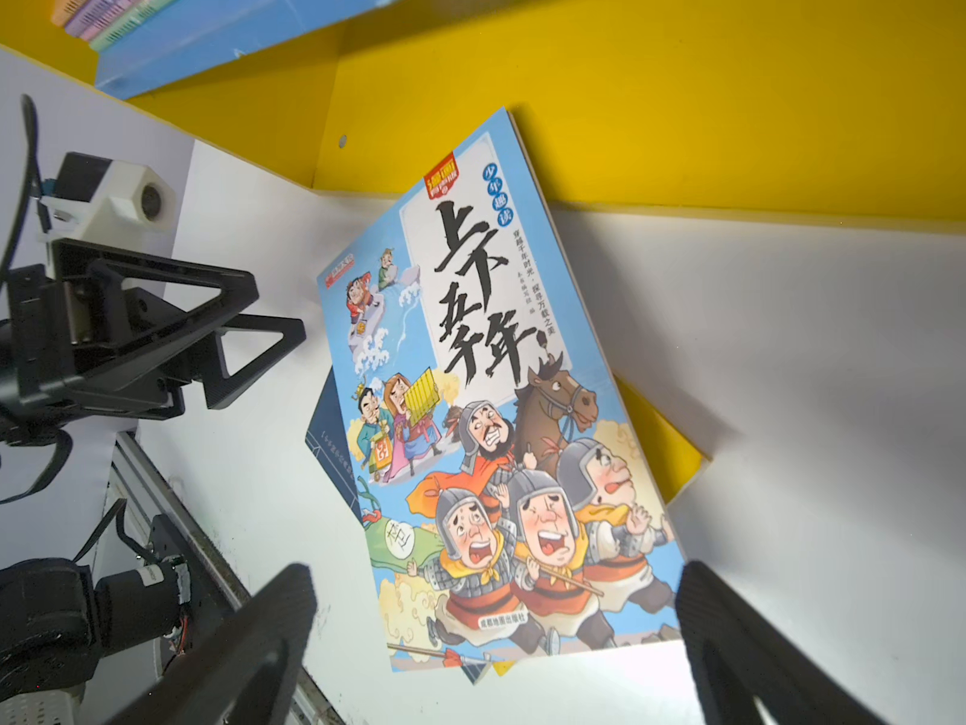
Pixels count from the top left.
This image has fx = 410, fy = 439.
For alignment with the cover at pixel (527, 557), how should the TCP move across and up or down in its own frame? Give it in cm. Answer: right: 1.6 and down: 6.8
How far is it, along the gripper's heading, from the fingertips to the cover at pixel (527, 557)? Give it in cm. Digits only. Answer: 6.3
